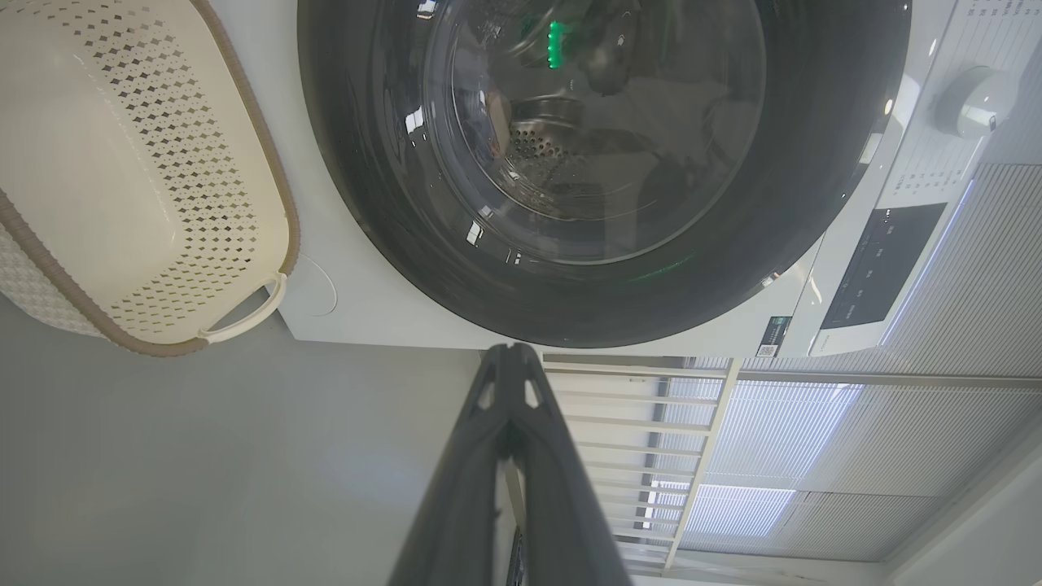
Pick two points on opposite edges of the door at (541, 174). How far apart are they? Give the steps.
True size ≈ 45.8 cm
Edges: (330, 174), (861, 174)
Size in the image = 861 - 330 = 531 px
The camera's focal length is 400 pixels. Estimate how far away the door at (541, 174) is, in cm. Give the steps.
Distance from the camera = focal length * true size / size in the image = 400 * 45.8 / 531 = 34.5 cm
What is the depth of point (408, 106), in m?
0.348
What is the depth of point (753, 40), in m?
0.314
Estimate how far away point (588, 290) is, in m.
0.422
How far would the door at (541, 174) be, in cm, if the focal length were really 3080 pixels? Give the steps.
Distance from the camera = focal length * true size / size in the image = 3080 * 45.8 / 531 = 265.7 cm
